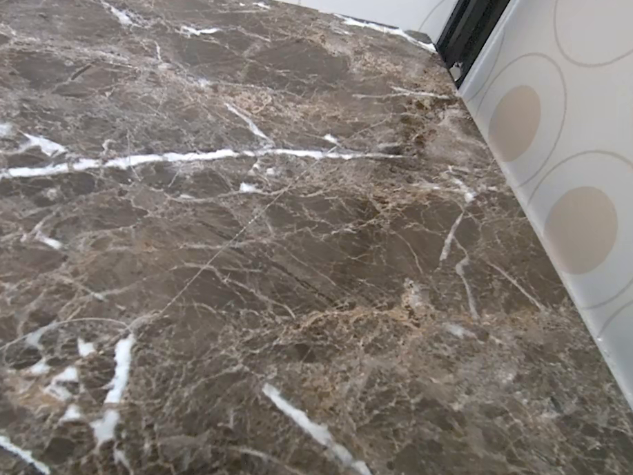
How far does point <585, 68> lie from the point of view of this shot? I'd estimate 0.363m.
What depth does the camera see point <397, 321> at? That's 0.217m.
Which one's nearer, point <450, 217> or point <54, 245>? That would be point <54, 245>.
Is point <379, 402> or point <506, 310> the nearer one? Looks like point <379, 402>.
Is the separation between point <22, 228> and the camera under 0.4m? Yes
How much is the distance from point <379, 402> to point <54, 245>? Estimated: 0.147m.
